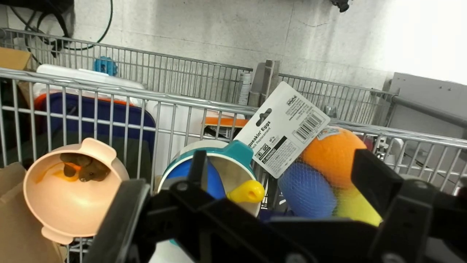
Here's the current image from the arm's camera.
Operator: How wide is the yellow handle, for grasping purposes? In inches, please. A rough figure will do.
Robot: 1 inch
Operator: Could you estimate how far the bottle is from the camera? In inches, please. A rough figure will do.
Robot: 13 inches
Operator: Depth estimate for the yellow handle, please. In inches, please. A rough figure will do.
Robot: 12 inches
